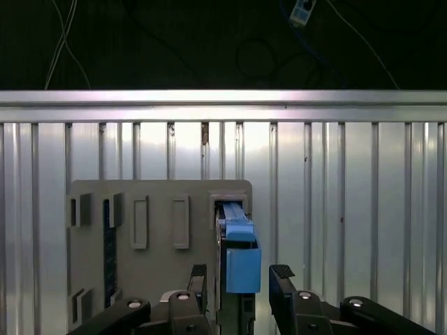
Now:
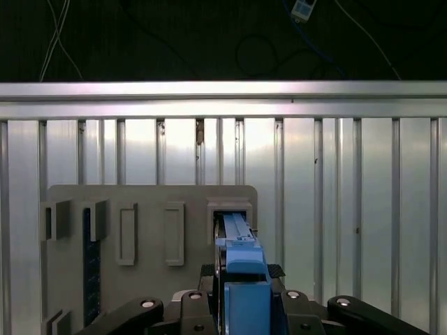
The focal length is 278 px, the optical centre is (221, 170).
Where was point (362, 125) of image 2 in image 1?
[345, 129]
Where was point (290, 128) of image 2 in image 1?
[284, 131]
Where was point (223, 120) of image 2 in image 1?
[225, 123]
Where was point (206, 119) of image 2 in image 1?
[210, 123]
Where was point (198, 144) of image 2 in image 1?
[203, 144]
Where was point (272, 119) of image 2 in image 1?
[268, 123]
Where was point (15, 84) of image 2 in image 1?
[44, 92]
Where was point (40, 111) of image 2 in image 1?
[67, 115]
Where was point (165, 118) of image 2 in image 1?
[175, 121]
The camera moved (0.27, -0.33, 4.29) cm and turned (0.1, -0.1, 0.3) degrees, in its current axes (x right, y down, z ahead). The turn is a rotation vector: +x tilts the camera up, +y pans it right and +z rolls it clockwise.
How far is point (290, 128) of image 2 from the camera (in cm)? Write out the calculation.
Same point in image 1: (284, 131)
Lens distortion: small
Without the rotation = (284, 131) rotated by (-0.1, 0.1, -0.3) degrees = (284, 131)
Parallax in x = 284 - 290 = -6 px, too small to triangulate
Depth by eye ~ 28.0 cm
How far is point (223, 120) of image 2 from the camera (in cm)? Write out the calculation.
Same point in image 1: (225, 123)
Lens distortion: small
Without the rotation = (225, 123) rotated by (-0.1, 0.1, -0.3) degrees = (225, 123)
Parallax in y = 123 - 120 = 3 px, too small to triangulate
Depth by eye ~ 28.0 cm
